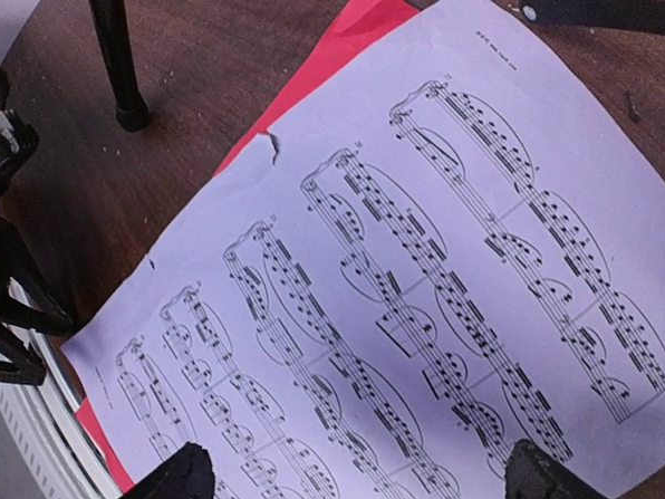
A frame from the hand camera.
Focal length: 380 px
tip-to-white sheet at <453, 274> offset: right 3.5 cm; up 3.1 cm; forward 5.8 cm
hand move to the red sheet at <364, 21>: right 0.4 cm; up 13.0 cm; forward 12.0 cm
